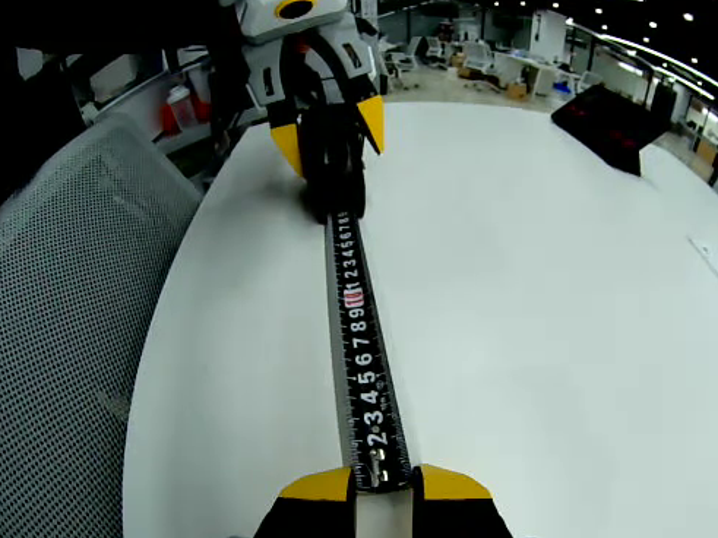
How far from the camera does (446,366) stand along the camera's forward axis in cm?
14.7

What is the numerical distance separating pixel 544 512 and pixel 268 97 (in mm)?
340

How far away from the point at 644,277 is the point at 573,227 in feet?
0.254

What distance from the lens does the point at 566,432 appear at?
0.367ft

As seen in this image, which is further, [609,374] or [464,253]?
[464,253]

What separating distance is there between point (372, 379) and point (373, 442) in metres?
0.032

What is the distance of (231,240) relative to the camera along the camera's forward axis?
9.51 inches

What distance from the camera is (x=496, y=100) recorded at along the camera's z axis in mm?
2901

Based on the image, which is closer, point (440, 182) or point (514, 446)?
point (514, 446)

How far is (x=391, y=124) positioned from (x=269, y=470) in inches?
16.64

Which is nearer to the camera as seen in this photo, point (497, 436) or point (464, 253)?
point (497, 436)

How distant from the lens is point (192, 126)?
3.469 feet

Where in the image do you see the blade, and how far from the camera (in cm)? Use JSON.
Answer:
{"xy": [356, 339], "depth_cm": 15.7}

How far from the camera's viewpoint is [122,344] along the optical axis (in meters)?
0.187

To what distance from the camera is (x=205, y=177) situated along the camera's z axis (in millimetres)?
1324

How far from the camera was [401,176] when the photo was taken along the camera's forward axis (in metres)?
0.283

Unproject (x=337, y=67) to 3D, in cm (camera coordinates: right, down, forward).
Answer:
(-2.1, -16.3, 21.2)

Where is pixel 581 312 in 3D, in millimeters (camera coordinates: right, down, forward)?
(141, 23, 160)
